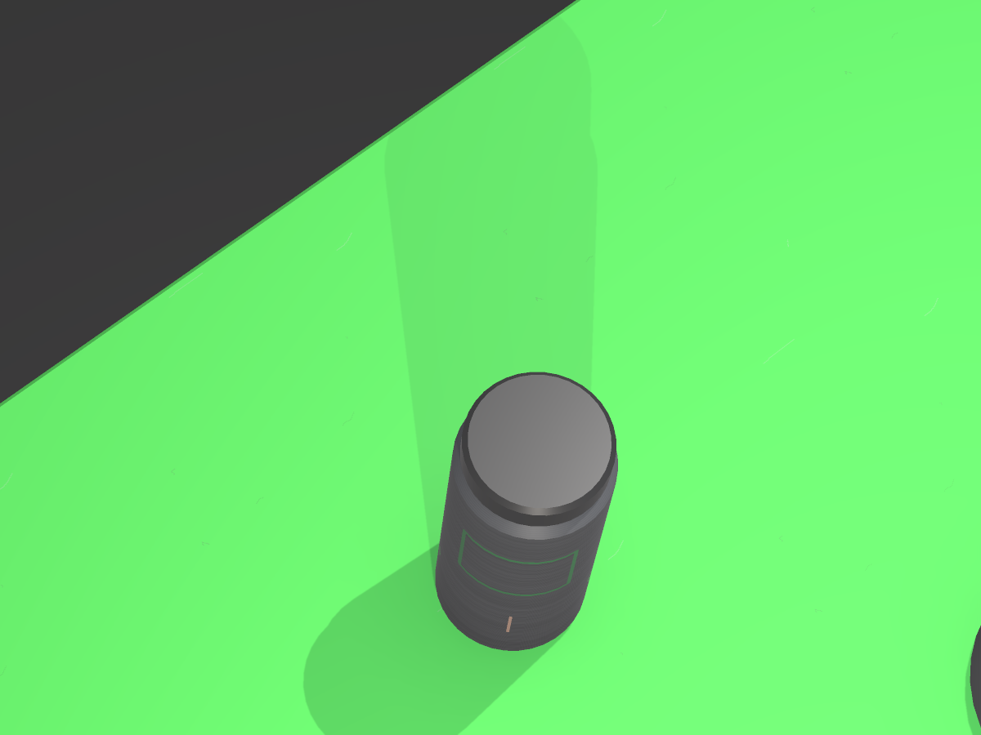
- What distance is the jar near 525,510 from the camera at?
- The camera is 3.8 feet from the jar near 525,510.
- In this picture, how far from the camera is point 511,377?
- Looks like 3.8 feet.
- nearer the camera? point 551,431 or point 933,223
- That would be point 551,431.
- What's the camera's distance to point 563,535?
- Roughly 3.8 feet.
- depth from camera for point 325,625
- Somewhere near 4.2 feet.
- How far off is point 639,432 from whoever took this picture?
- About 4.4 feet.
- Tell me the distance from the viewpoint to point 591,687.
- Approximately 4.2 feet.
